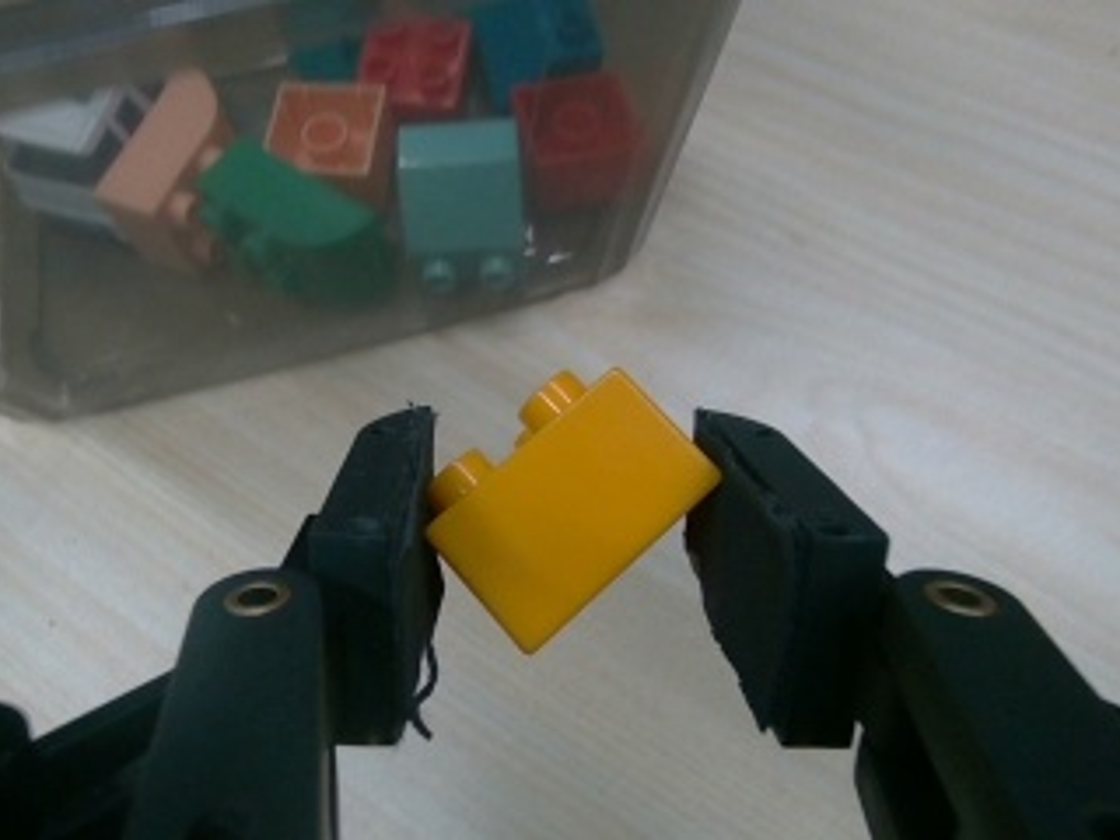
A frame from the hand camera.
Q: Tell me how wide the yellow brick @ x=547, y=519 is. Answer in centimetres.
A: 1.8 centimetres
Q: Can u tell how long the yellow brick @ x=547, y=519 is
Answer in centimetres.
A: 3.0 centimetres
